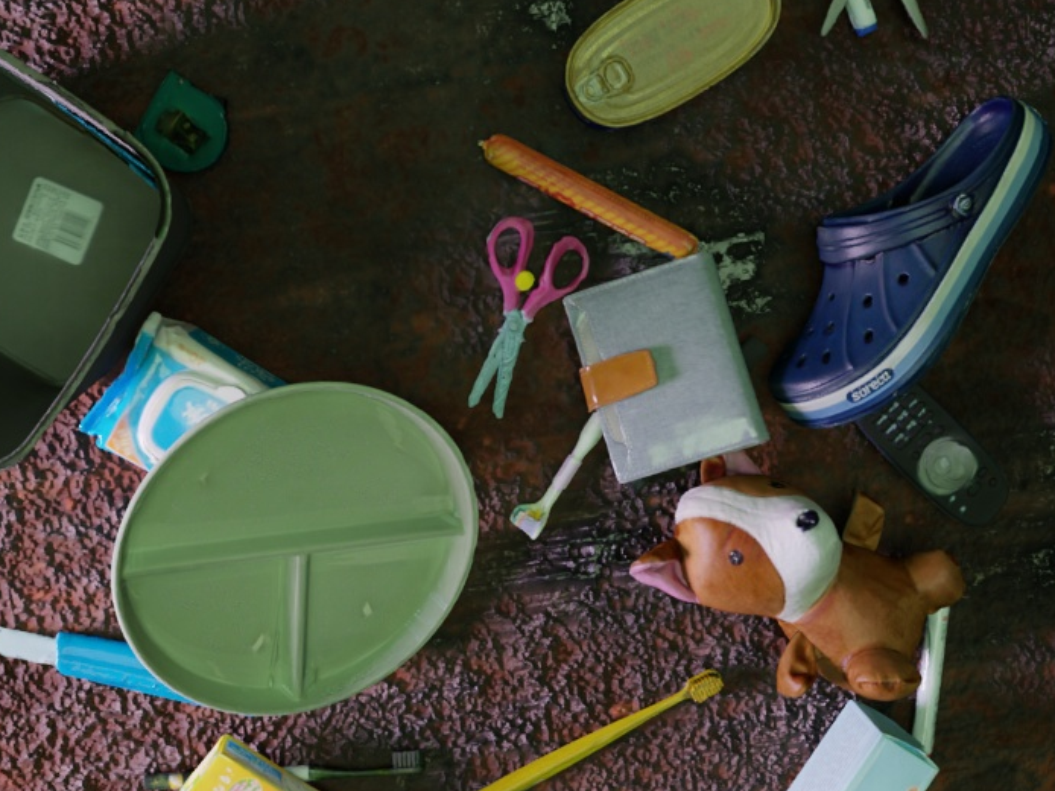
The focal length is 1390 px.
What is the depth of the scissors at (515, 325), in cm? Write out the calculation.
Edges: (566, 235), (499, 419)
Actual size parallel to the image plane ≈ 12.9 cm
Size in pixels = √((566 - 499)² + (419 - 235)²) = 196 px
Distance from the camera = focal length × actual size / size in pixels = 1390 × 12.9 / 196 = 91.5 cm
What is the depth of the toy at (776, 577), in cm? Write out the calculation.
Edges: (635, 560), (912, 695)
Actual size parallel to the image plane ≈ 20.0 cm
Size in pixels = √((912 - 635)² + (695 - 560)²) = 308 px
Distance from the camera = focal length × actual size / size in pixels = 1390 × 20.0 / 308 = 90.3 cm
